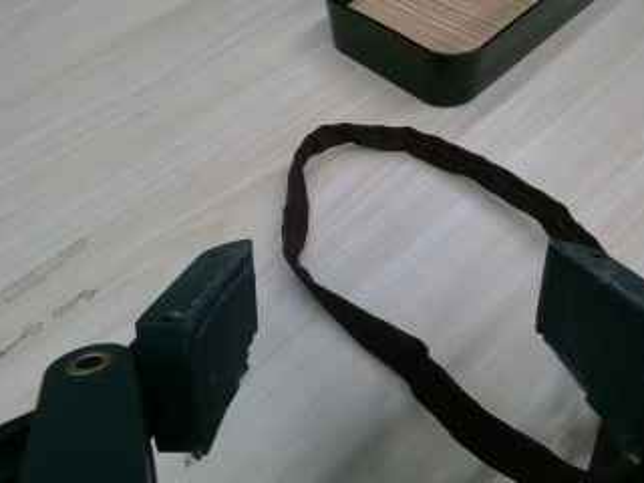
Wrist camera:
Of the point at <19, 95> and the point at <498, 298>, which is a longer way from the camera?
Answer:
The point at <19, 95>
What's the depth of the point at <121, 329> in this frame? No need to be exact. Say it as you would aloud.
Answer:
One hundred seventy-seven millimetres
Depth reading at the point at <490, 43>? No need to be exact. Say it as you would aloud.
Answer:
One hundred eighty-nine millimetres
Give me the range from the camera to the point at <33, 280>. No need to be exact. Say it as you would aloud.
Answer:
One hundred ninety-six millimetres
How far are the point at <121, 329> and the point at <19, 95> from each other? No need to be exact. Say it as you would aloud.
Answer:
One hundred seventy-six millimetres
I need to know: is the point at <341, 333> nearer the camera than the point at <371, 63> is?
Answer:
Yep
How far is the point at <33, 280> located from the point at <498, 298>? No need to be exact. Say it as you would aloud.
Answer:
One hundred ninety-two millimetres
